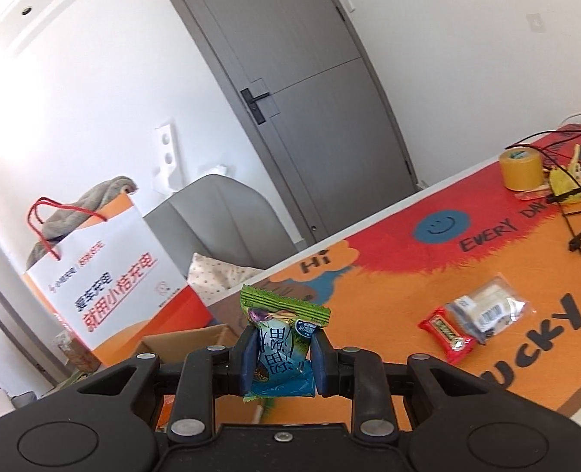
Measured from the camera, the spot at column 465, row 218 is 0.449 m away.
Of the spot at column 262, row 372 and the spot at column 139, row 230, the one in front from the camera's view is the spot at column 262, row 372.
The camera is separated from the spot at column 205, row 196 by 1.006 m.
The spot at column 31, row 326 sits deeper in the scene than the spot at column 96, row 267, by 1.587 m.
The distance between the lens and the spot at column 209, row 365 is 0.083 m.
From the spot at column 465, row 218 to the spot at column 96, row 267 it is 0.562 m.
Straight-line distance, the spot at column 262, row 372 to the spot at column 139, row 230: 0.407 m.
